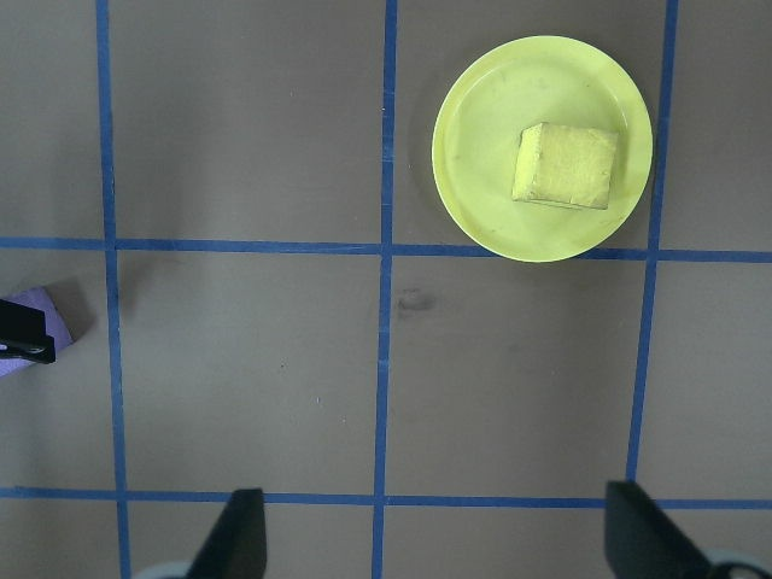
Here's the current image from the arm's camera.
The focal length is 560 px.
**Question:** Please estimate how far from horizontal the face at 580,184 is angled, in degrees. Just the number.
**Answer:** 2

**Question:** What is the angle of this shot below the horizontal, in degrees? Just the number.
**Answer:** 81

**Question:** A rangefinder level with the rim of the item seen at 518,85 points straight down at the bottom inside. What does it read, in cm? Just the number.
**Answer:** 1.5

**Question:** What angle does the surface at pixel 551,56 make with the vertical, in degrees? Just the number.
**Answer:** 60

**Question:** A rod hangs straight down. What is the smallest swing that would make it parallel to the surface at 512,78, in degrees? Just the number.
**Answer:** 87

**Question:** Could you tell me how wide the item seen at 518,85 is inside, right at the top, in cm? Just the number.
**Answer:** 17.2

